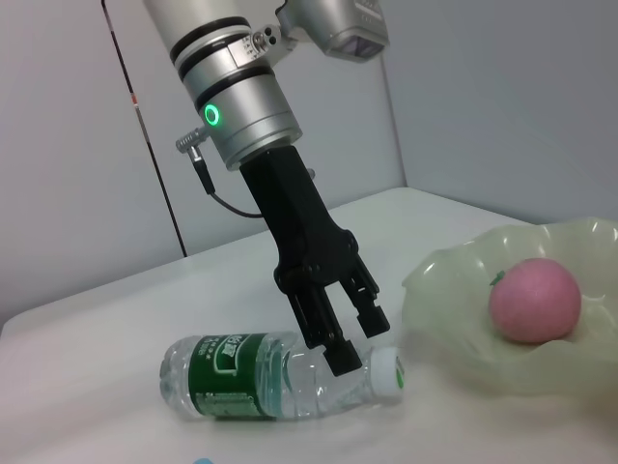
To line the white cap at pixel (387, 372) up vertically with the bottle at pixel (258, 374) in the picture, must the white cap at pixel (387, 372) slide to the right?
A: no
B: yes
A
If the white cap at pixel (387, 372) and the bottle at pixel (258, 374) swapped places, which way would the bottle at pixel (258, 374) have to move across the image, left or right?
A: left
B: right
B
